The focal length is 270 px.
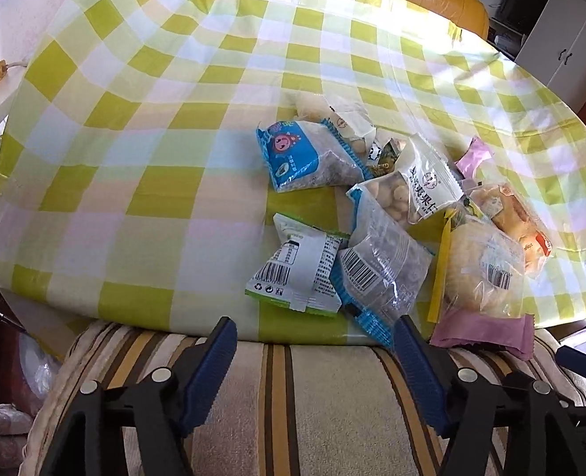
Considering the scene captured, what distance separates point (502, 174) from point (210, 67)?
466 millimetres

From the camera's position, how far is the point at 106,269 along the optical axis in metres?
0.160

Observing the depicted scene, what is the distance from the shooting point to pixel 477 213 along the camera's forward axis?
22.4 centimetres

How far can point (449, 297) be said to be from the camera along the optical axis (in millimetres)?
167

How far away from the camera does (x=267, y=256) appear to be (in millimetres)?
186

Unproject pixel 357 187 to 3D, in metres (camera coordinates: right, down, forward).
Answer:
(0.046, -0.036, 0.188)

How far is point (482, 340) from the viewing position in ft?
0.479

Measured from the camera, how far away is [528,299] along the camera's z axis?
0.201 metres

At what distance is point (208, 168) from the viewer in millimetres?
222

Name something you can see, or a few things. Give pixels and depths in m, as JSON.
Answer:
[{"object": "green-and-white checked table", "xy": [138, 134], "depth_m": 0.235}, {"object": "white-and-green packet", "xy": [297, 267], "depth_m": 0.156}, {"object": "white nut packet", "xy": [421, 183], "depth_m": 0.193}, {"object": "blue packet", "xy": [297, 157], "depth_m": 0.189}]

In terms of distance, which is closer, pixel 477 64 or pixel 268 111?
pixel 268 111

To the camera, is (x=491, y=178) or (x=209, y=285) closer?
(x=209, y=285)

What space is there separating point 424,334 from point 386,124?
257 millimetres

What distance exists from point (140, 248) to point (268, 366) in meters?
0.122

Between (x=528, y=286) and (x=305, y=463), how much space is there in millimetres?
286

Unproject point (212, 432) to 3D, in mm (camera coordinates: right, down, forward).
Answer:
(-36, 80, 89)

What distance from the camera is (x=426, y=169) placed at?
0.188m

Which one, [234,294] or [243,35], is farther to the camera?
[243,35]
